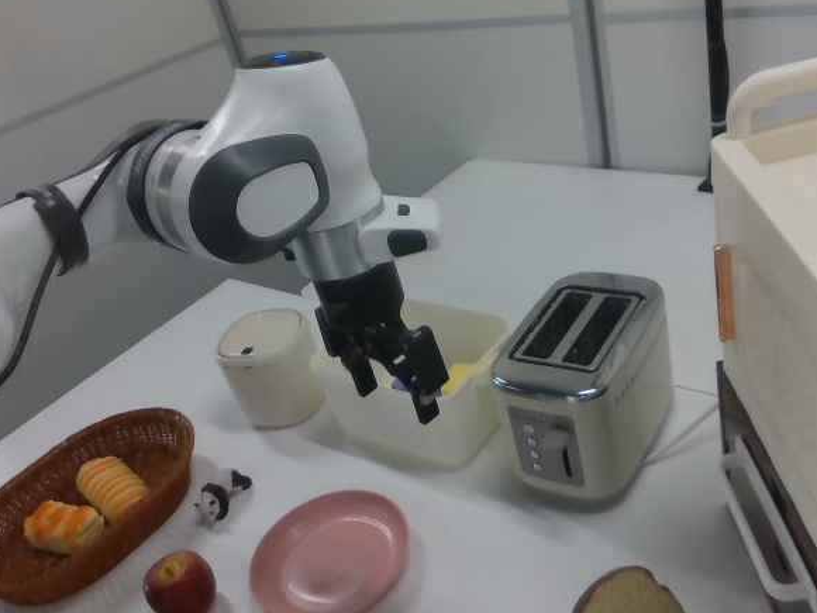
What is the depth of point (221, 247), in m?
0.619
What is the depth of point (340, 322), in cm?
75.2
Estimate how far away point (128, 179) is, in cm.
66.1
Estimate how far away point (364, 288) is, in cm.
73.1
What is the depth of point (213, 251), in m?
0.622
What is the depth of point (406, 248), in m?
0.715
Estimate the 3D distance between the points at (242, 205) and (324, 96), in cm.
11.1
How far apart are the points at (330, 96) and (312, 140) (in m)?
0.037
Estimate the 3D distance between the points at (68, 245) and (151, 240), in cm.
6.8
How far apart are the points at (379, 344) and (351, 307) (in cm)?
5.4
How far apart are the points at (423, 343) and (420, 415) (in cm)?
8.4
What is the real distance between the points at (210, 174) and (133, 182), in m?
0.094
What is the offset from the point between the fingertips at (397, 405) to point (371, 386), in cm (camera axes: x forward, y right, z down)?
2.8, -2.9, -1.6
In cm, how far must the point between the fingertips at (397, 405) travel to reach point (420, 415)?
5.1
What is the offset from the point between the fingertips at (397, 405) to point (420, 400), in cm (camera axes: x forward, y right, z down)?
-5.1, 2.4, -0.9
